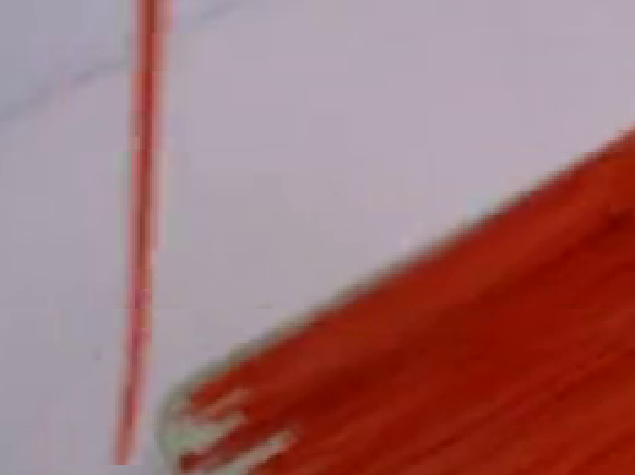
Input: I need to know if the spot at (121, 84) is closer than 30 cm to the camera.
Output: No.
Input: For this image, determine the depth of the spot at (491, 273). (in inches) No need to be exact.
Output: 21 in.
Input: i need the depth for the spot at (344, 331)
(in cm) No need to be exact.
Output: 53 cm.
